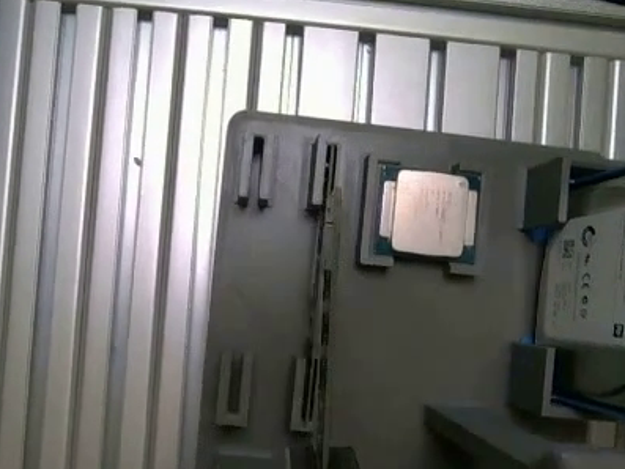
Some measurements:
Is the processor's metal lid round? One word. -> Square
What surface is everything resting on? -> Everything is resting on a ridged, silver metal surface.
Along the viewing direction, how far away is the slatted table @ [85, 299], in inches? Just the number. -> 12.4
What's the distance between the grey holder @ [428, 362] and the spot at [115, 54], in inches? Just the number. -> 9.2
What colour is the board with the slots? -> The board with the slots is dark grey.
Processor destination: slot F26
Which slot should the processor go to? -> The processor should go to slot F26.
